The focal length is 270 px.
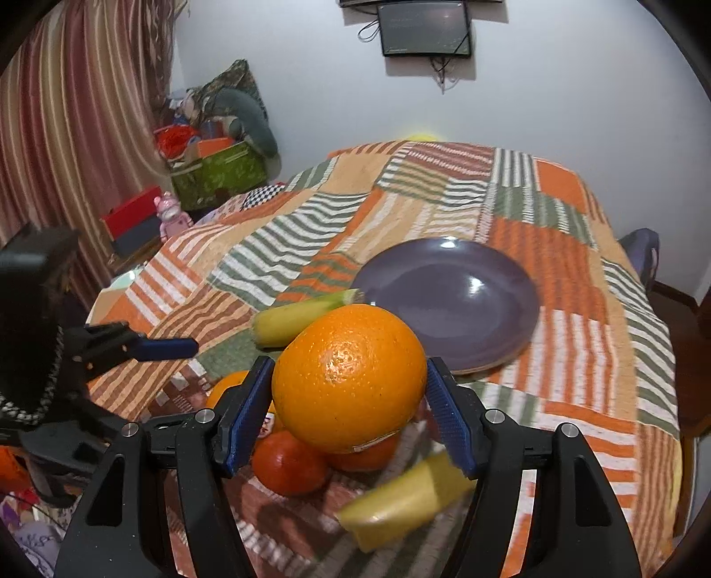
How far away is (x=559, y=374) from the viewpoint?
173mm

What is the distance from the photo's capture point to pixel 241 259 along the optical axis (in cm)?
36.8

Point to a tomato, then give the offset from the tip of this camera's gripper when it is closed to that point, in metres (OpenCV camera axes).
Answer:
(289, 463), offset (-0.035, 0.061, 0.006)

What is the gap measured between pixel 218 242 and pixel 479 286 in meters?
0.353

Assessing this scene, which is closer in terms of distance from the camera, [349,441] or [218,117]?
[349,441]

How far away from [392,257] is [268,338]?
0.549 feet

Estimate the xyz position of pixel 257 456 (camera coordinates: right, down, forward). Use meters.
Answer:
(-0.056, 0.100, 0.144)

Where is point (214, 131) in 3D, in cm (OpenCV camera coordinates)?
(-75.3, -92.2, 121.8)

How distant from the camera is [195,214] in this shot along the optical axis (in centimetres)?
145.5

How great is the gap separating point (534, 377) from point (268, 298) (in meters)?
0.291

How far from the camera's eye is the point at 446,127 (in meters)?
1.044

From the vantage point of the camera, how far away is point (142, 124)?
1103 mm

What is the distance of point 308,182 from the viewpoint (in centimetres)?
54.5

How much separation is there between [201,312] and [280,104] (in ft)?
4.882

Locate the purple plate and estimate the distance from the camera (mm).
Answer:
(449,303), 265 mm

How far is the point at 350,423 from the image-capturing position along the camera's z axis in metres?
0.087

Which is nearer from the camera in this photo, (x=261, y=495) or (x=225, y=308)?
(x=261, y=495)

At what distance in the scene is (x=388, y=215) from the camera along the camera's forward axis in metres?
0.428

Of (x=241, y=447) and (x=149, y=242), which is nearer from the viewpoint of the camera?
(x=241, y=447)
